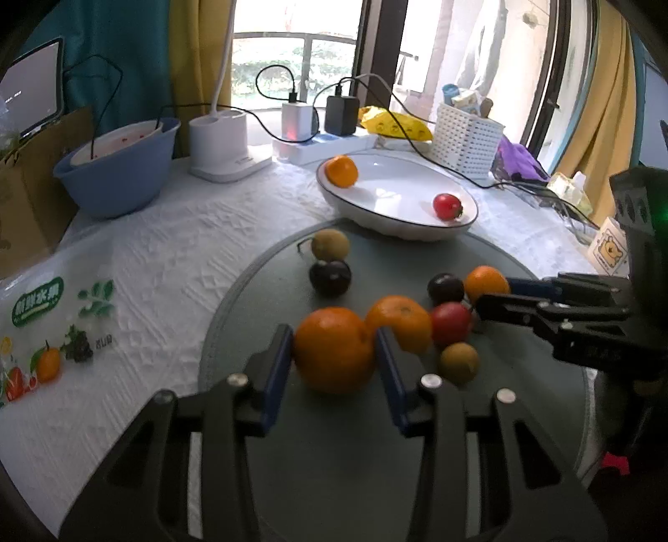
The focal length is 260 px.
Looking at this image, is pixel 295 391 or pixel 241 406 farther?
pixel 295 391

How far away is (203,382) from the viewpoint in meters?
0.118

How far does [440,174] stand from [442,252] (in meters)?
0.137

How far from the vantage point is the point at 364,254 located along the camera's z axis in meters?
0.207

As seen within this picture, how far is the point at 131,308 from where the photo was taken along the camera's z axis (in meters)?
0.140

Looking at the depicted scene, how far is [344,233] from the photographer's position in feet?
0.739

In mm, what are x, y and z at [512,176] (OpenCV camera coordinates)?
(358, -186, 392)

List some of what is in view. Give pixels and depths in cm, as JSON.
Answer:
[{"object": "round grey mat", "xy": [259, 287], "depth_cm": 17.0}, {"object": "white basket", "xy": [467, 141], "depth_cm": 33.0}, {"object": "red tomato", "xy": [451, 323], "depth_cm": 13.5}, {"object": "blue bowl", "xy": [121, 171], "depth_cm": 16.3}, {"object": "large orange", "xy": [334, 350], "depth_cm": 10.3}, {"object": "dark plum", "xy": [446, 287], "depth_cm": 15.9}]

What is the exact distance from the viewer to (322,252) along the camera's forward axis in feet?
0.592

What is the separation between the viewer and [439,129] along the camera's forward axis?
0.373 metres

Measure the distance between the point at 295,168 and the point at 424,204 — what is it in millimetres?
174

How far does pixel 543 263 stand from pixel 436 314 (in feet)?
0.734

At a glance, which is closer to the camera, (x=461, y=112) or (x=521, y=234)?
(x=521, y=234)

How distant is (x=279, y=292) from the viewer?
0.170 metres

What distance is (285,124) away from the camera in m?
0.327

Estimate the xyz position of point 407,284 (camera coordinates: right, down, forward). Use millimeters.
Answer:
(57, 11, 188)

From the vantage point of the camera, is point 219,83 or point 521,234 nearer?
point 219,83

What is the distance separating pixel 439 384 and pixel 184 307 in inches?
6.14
